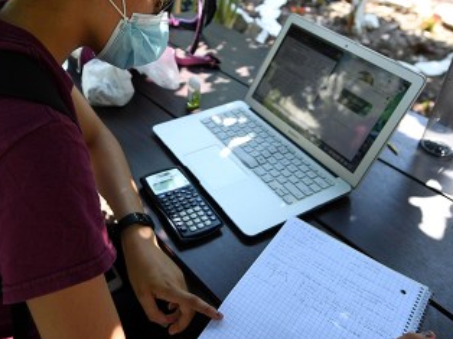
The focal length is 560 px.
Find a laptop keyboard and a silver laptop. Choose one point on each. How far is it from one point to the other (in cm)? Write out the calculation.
Laptop keyboard: pixel (269, 156), depth ≈ 83.0 cm
Silver laptop: pixel (295, 129), depth ≈ 85.7 cm
Gap across the image ≈ 5.9 cm
Depth gap = 85.7 - 83.0 = 2.7 cm
Distance = √(gap across the image² + depth gap²) = √(5.9² + 2.7²) = 6.5 cm
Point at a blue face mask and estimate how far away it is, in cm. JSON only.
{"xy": [134, 35], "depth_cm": 74.1}
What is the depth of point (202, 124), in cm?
90.8
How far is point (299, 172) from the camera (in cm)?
80.2
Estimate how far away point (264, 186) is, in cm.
77.8
